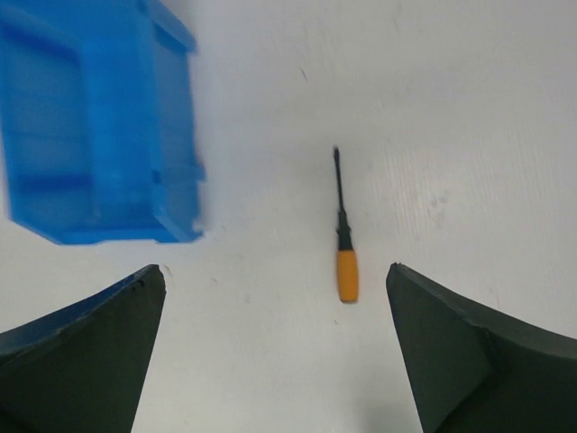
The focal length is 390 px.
**Question:** Estimate depth: the spot at 343,155.
A: 41 centimeters
B: 21 centimeters
**Answer:** A

**Question:** Report the depth value at the spot at 554,149.
A: 23 centimeters
B: 38 centimeters
**Answer:** B

**Question:** How far back from the lens is the spot at 74,207?
A: 12 centimeters
B: 42 centimeters
C: 23 centimeters
**Answer:** B

**Question:** The spot at 511,165 — depth?
A: 74 centimeters
B: 39 centimeters
C: 140 centimeters
D: 20 centimeters
**Answer:** B

**Question:** Say the depth of the spot at 319,331.
A: 7 centimeters
B: 23 centimeters
C: 44 centimeters
D: 13 centimeters
**Answer:** C

**Question:** Determine the additional camera distance of the spot at 88,215 over the spot at 115,296.
A: 17 centimeters
B: 34 centimeters
C: 4 centimeters
D: 8 centimeters
**Answer:** B

**Question:** Please estimate how far the spot at 88,215 lies from the spot at 554,149.
A: 13 centimeters
B: 25 centimeters
C: 96 centimeters
D: 49 centimeters
**Answer:** D

**Question:** Tell me how far it is between the spot at 74,207 and the spot at 511,165.
A: 46 centimeters
B: 14 centimeters
C: 7 centimeters
D: 25 centimeters
**Answer:** A

